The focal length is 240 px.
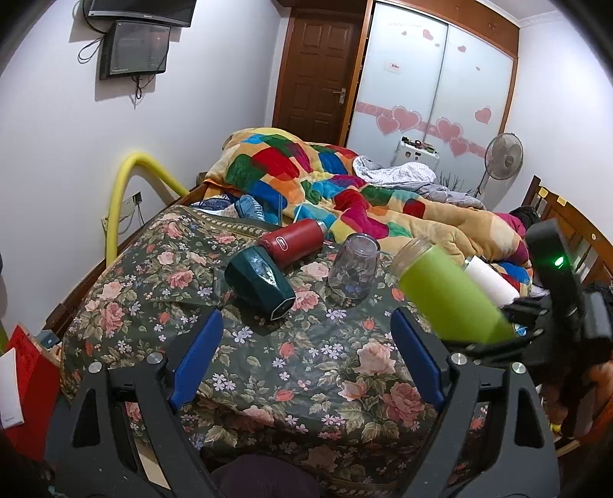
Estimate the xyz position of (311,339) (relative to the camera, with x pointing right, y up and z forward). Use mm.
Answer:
(5, -121, 294)

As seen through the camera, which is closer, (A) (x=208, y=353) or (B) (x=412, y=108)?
(A) (x=208, y=353)

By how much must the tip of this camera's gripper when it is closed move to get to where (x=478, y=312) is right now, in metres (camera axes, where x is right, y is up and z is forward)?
(0.147, -0.022, 0.026)

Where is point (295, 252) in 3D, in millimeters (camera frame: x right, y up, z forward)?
(-19, -9, 374)

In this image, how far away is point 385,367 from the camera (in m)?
0.27

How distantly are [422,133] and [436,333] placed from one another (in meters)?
2.17

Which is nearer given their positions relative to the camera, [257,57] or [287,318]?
[287,318]

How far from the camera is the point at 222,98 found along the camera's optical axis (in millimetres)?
1558

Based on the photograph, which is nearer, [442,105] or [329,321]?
[329,321]

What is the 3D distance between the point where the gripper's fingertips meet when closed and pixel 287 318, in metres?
0.20

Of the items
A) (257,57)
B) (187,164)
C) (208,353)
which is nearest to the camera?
(208,353)

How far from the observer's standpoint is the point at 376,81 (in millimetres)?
1643

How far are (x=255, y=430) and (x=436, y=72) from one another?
2.49 meters

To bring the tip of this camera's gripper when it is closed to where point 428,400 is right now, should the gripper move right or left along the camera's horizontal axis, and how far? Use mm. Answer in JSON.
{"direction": "right", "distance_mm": 44}

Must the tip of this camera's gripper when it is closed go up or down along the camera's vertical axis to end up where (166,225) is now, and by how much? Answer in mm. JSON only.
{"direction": "up", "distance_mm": 84}

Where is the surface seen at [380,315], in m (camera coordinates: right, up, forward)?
(0.111, -0.104, 0.336)

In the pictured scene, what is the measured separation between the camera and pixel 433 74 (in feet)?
4.76

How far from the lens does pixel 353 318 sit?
1.074ft

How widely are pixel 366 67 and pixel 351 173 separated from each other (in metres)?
1.37

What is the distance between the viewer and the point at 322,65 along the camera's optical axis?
2081 millimetres

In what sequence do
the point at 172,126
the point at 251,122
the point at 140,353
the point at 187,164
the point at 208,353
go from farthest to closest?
the point at 251,122 → the point at 187,164 → the point at 172,126 → the point at 140,353 → the point at 208,353

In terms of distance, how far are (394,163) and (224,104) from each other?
1.51 meters

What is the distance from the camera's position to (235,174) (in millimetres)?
767

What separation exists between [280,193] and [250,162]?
0.18 meters

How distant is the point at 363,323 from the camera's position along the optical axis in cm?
32.2

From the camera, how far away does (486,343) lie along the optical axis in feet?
0.47

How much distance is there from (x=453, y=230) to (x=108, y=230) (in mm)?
1457
